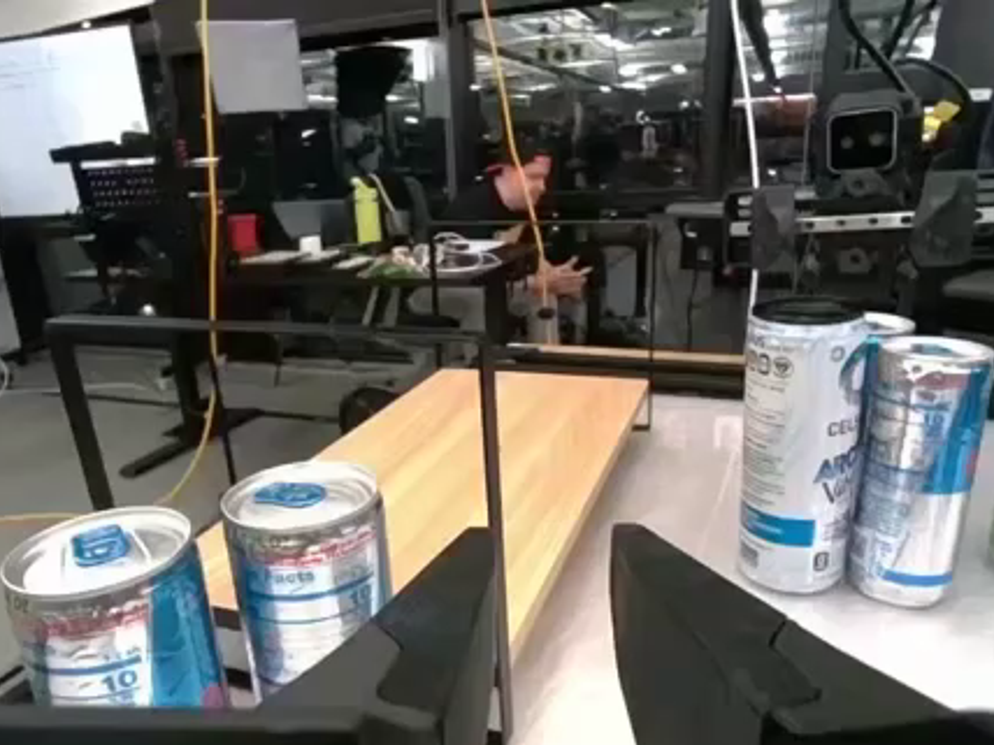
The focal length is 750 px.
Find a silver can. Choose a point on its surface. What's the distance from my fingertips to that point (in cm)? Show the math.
Where the fingertips would meet: at (545, 556), depth ~ 11.0 cm
Silver can: at (937, 372), depth ~ 35.4 cm
Forward = object depth - fingertip depth = 35.4 - 11.0 = 24.4 cm
Right of the fingertips ~ 20.9 cm
Down from the fingertips ~ -4.4 cm
Distance = sqrt(forward**2 + right**2 + down**2) = sqrt(24.4**2 + 20.9**2 + (-4.4)**2) = 32.4 cm
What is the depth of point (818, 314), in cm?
36.7
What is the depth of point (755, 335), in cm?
37.3
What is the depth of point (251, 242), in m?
2.639
